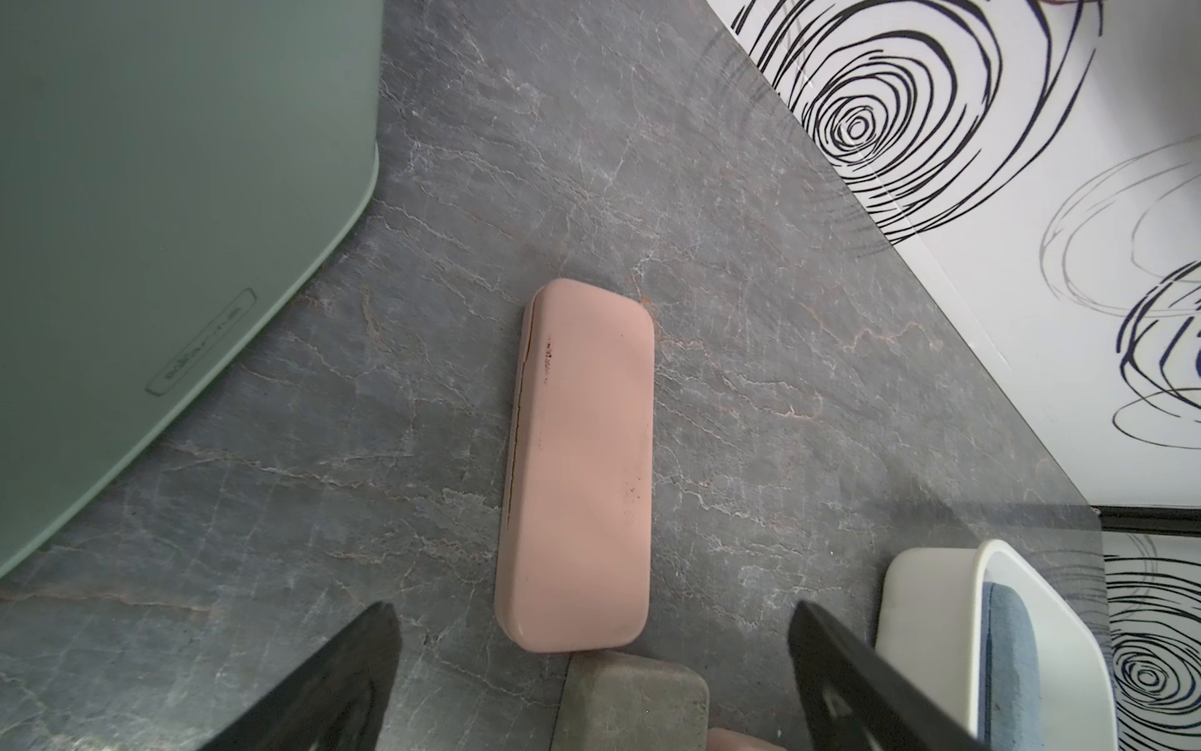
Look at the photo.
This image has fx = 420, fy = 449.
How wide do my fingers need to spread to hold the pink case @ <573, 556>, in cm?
about 7.2 centimetres

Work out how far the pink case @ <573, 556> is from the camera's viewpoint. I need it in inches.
about 7.5 inches

